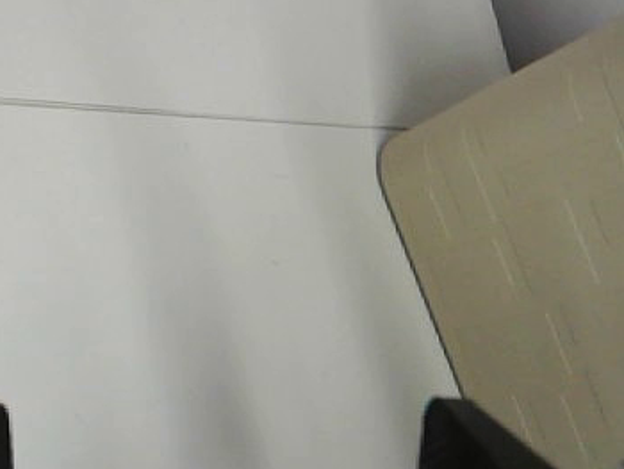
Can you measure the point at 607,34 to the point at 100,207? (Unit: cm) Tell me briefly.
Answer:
That's roughly 29.6 centimetres.
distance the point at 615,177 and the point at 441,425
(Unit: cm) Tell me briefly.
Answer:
It comes to 43.5 centimetres.
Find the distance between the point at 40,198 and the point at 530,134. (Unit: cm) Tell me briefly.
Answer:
My estimate is 29.5 centimetres.
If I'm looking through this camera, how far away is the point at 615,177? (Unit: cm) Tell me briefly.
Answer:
51.7 centimetres from the camera.
